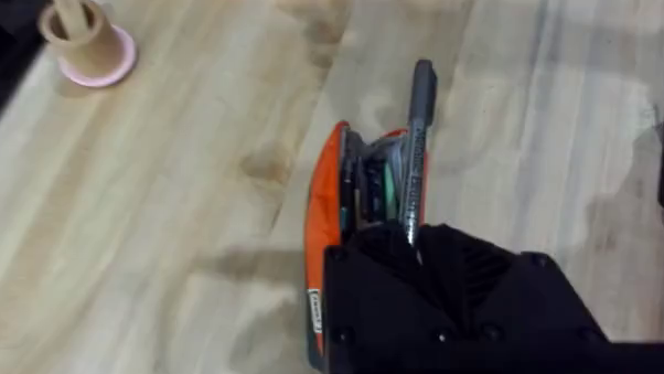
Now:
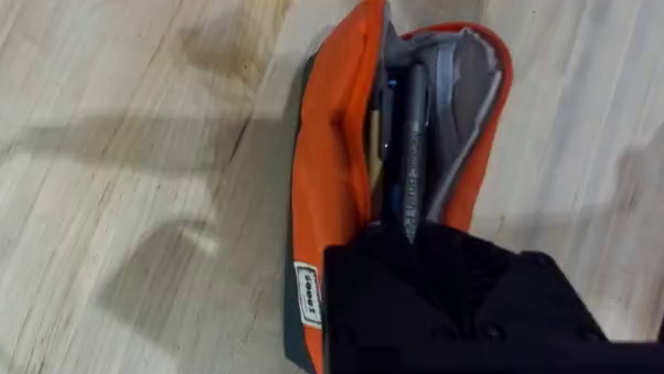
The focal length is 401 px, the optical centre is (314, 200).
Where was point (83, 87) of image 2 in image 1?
[188, 196]
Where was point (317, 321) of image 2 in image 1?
[321, 327]
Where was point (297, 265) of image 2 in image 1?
[309, 291]
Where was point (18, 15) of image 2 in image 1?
[158, 162]
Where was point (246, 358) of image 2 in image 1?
[285, 364]
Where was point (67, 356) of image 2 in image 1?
[175, 356]
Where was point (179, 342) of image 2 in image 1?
[240, 350]
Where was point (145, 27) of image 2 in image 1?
[221, 159]
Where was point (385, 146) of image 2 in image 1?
[362, 210]
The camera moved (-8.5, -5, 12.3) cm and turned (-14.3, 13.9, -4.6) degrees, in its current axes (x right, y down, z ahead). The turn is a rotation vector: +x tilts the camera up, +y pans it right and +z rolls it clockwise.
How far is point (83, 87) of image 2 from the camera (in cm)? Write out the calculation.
In image 1: (188, 196)
Lens distortion: small
With the camera's turn undone = (188, 196) rotated by (14.3, -13.9, 4.6) degrees = (67, 70)
Disparity in y = 70 - 87 = -17 px
Pixels from centre = 70 - 200 = -130 px
Depth = (focal length × move down - pixels from centre × move ahead) / disparity = (401 × (-5) - (-130) × 12.3) / (-17) = (-2005 - (-1599)) / (-17) = -406 / (-17) = 23.9 cm
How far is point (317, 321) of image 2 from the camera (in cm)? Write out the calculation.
In image 1: (321, 327)
Lens distortion: small
With the camera's turn undone = (321, 327) rotated by (14.3, -13.9, 4.6) degrees = (218, 221)
Disparity in y = 221 - 321 = -100 px
Pixels from centre = 221 - 200 = 21 px
Depth = (focal length × move down - pixels from centre × move ahead) / disparity = (401 × (-5) - 21 × 12.3) / (-100) = (-2005 - 258.3) / (-100) = -2263.3 / (-100) = 22.6 cm
